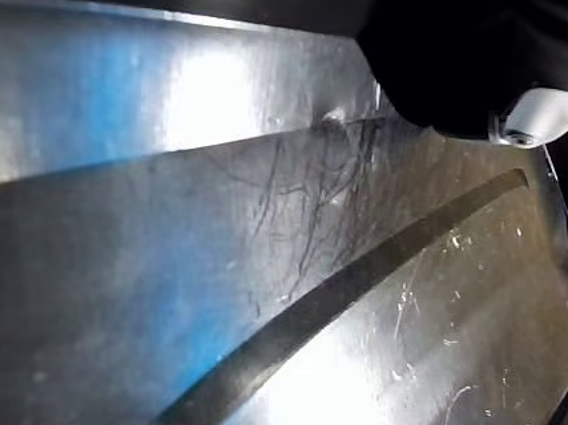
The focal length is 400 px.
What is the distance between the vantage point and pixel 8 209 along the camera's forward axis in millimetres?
46

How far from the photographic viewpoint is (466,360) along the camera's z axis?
0.103m

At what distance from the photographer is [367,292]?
0.083 m

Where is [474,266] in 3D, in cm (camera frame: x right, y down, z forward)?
(5.4, 1.5, 10.8)

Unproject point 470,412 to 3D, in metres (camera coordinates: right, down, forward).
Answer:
(0.048, 0.052, 0.103)

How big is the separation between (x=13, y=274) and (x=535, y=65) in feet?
0.242

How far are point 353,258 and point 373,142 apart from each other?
0.025 meters

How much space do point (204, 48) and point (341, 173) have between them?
35mm

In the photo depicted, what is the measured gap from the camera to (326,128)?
7.4 cm

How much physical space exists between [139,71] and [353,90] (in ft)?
0.127

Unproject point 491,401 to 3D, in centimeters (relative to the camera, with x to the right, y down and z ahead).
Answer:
(5.7, 5.2, 10.8)

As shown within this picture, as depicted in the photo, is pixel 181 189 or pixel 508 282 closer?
pixel 181 189

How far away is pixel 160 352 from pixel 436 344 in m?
0.070

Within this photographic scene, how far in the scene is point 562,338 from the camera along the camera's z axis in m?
0.138

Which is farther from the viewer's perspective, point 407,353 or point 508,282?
point 508,282

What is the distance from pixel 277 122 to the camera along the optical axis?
2.51 inches

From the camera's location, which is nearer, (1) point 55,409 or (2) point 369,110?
(1) point 55,409

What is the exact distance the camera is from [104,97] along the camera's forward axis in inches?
1.91

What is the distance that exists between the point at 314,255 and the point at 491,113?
4.1 centimetres

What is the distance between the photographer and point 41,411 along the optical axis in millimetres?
48

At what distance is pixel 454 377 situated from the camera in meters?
0.100

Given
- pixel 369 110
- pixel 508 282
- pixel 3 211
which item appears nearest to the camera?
pixel 3 211

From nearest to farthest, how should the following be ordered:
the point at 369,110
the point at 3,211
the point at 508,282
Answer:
the point at 3,211
the point at 369,110
the point at 508,282
